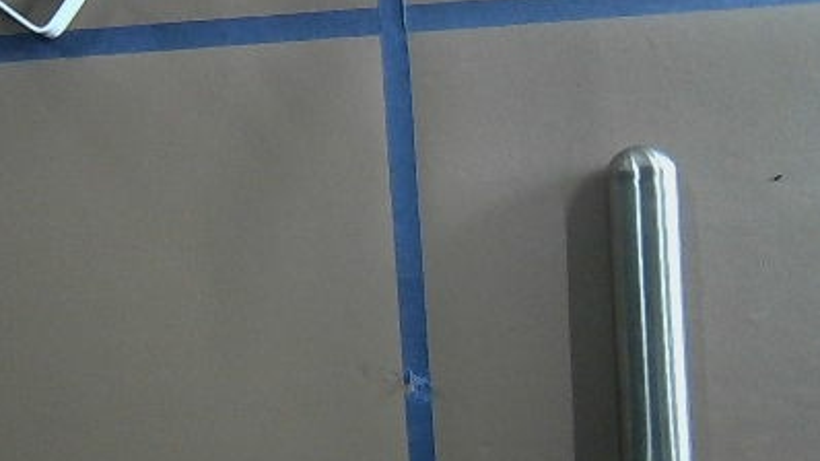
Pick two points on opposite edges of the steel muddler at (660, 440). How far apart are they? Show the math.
Real size: about 2.6 cm
Edge pixels: (621, 442), (693, 440)
Size in pixels = sqrt((693 - 621)^2 + (442 - 440)^2) = 72 px
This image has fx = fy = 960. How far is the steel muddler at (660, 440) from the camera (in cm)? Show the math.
Distance = focal length * real size / size in pixels = 960 * 2.6 / 72 = 34.7 cm
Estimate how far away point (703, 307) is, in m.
0.351
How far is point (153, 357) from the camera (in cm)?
35.1
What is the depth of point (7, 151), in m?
0.345
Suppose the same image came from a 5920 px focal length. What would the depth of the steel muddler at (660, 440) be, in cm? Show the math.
Distance = focal length * real size / size in pixels = 5920 * 2.6 / 72 = 213.8 cm
